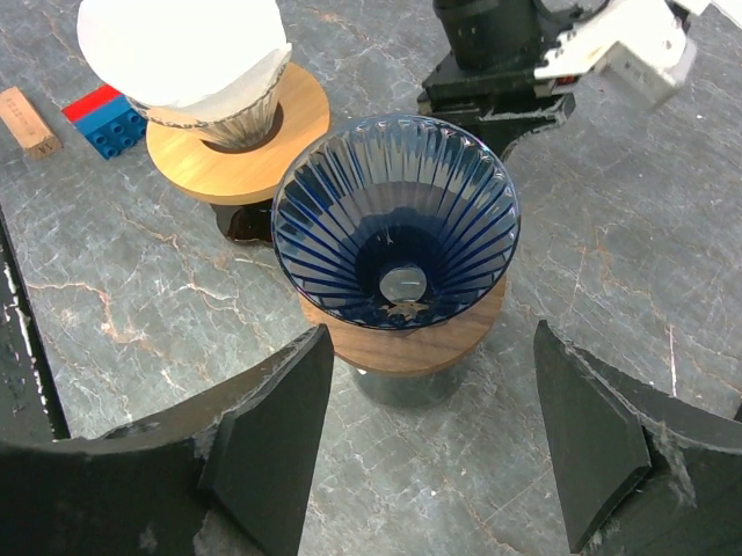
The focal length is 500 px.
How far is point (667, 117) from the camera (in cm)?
46.7
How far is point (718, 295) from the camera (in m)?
0.39
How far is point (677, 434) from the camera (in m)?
0.07
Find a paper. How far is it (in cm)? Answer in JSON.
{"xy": [193, 55], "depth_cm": 25.2}
